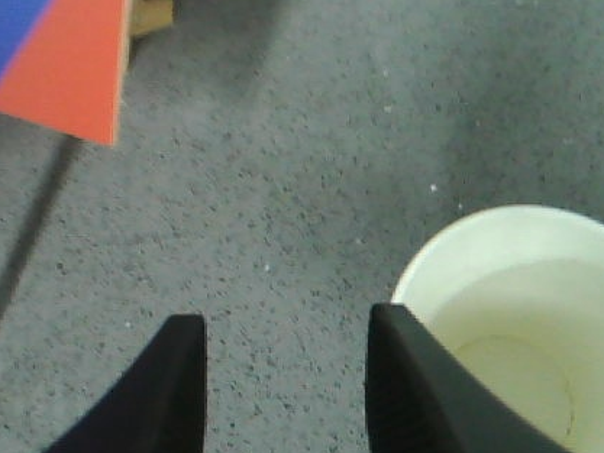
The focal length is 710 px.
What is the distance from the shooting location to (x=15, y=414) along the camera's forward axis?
378mm

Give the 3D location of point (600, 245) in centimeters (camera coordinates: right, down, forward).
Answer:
(9.6, 0.6, 23.5)

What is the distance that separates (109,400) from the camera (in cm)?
8.8

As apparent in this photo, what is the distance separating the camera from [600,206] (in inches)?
14.42

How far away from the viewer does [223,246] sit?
0.394 meters

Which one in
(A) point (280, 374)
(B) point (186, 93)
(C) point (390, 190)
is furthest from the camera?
(B) point (186, 93)

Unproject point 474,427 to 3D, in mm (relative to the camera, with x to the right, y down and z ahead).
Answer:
(19, 22, 83)

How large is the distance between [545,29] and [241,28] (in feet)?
0.608

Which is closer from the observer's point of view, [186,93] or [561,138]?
[561,138]

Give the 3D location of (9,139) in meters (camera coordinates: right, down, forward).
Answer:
(-0.187, -0.055, 0.449)

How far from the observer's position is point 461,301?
283 millimetres

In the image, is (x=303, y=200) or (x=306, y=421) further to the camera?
(x=303, y=200)

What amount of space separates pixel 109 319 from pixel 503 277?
0.717 feet

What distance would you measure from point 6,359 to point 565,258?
29.6 centimetres

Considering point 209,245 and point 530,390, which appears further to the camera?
point 209,245

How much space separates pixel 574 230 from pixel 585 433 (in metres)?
0.101

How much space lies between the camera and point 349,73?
0.426 m

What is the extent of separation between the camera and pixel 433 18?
43.1 centimetres

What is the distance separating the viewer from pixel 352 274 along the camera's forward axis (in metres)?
0.376

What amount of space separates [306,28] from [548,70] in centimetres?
14.7

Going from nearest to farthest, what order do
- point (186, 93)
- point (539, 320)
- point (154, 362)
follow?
point (154, 362) → point (539, 320) → point (186, 93)

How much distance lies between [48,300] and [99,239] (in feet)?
0.141

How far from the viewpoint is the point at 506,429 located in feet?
0.271
